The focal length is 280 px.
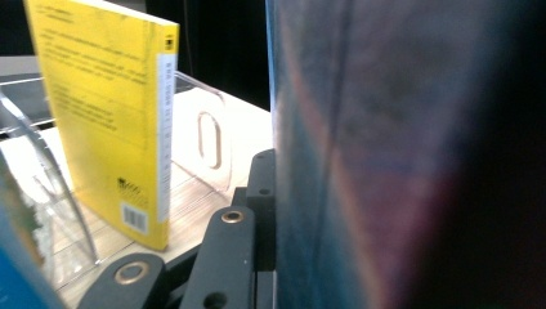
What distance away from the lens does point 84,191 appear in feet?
1.03

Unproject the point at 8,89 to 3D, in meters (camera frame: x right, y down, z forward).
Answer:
(-0.243, -0.060, 0.255)

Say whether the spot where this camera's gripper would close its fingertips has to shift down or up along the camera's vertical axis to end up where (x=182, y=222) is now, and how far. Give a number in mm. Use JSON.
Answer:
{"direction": "down", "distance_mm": 73}

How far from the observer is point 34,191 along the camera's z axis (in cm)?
31.6

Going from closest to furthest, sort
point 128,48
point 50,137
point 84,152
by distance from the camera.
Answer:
point 128,48 < point 84,152 < point 50,137

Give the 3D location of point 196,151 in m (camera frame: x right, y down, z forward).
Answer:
(-0.104, -0.005, 0.377)

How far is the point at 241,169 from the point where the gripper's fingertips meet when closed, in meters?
0.33

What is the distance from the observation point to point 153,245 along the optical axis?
29.1cm

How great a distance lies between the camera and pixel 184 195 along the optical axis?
1.218 ft

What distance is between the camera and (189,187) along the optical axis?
15.18 inches

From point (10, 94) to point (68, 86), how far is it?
5.9 centimetres

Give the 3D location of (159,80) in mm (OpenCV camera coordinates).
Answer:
(-85, -55, 208)

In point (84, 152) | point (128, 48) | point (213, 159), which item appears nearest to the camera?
point (128, 48)

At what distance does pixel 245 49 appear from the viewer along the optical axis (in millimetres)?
1344

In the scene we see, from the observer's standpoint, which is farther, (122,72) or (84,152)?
(84,152)

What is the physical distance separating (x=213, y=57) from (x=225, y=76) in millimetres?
125

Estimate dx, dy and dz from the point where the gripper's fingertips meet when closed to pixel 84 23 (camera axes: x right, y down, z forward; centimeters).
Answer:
(-15.7, -10.9, 10.2)

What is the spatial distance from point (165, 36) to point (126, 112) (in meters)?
0.08

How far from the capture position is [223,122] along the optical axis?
0.31 meters

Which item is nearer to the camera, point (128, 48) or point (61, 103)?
point (128, 48)

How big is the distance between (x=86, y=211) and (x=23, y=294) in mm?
171

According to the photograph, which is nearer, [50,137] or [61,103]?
[61,103]

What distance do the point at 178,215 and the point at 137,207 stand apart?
0.07 metres

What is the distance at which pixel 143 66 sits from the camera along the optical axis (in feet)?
0.68

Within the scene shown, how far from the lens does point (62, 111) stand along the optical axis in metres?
0.27

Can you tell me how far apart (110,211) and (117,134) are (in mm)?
104
